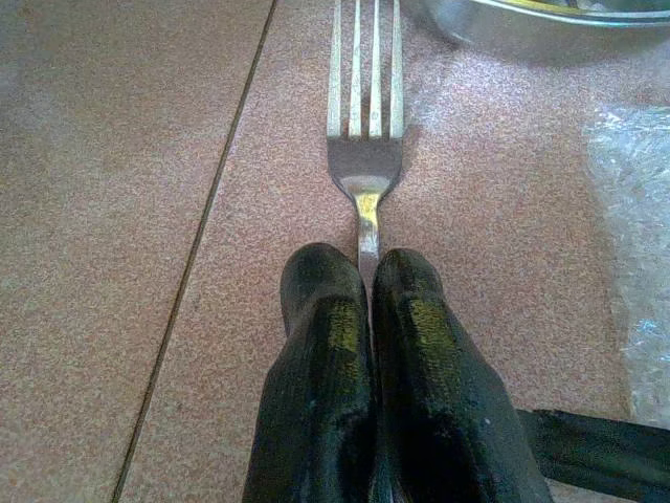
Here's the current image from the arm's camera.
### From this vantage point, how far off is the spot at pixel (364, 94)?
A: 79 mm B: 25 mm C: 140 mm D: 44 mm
C: 140 mm

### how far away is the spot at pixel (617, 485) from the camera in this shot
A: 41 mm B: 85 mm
B: 85 mm

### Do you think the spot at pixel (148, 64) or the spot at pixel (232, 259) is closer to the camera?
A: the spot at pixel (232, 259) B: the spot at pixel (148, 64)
A: the spot at pixel (232, 259)

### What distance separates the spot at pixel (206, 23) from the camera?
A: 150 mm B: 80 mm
A: 150 mm

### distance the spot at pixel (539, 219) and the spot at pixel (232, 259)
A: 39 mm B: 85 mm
B: 85 mm

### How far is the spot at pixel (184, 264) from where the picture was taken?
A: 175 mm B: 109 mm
B: 109 mm

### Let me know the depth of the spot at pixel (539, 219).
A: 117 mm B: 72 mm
A: 117 mm

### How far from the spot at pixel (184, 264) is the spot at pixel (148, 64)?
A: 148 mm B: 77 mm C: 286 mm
B: 77 mm

